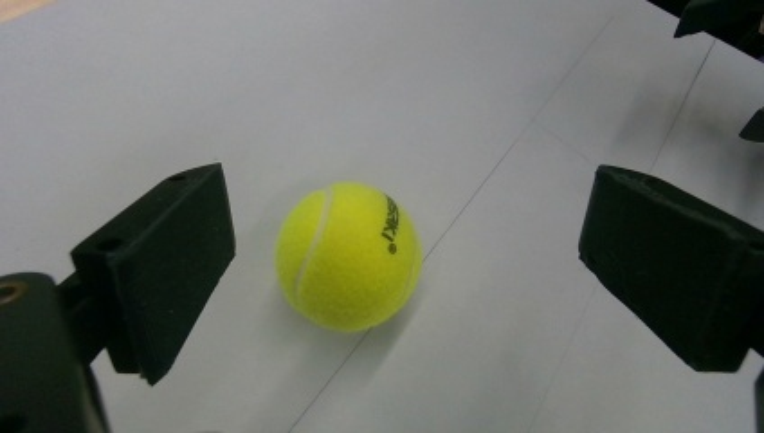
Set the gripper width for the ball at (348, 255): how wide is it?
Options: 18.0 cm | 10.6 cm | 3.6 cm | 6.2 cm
6.2 cm
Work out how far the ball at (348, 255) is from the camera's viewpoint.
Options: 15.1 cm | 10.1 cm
15.1 cm
